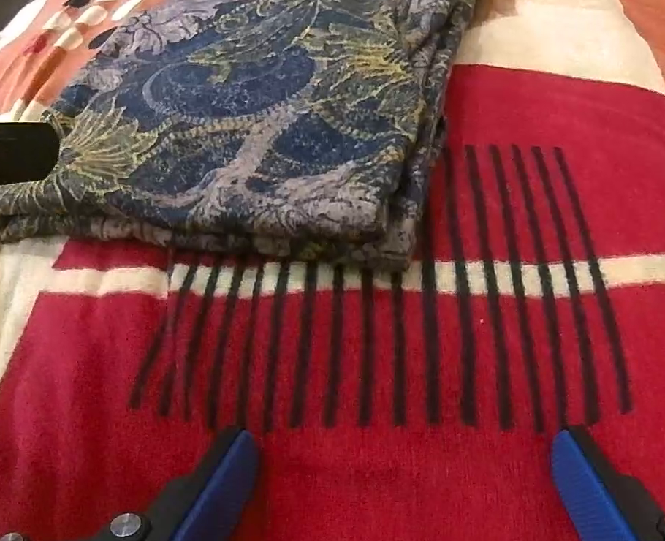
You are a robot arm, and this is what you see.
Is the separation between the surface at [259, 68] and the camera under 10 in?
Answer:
Yes.
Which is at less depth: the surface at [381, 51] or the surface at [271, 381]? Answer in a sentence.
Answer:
The surface at [271, 381] is in front.
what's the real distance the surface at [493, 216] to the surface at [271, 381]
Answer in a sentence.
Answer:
It's about 3.6 in.
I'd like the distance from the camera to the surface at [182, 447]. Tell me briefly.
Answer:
Approximately 4.5 in.
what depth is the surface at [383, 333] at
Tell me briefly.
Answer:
Around 5.0 in.
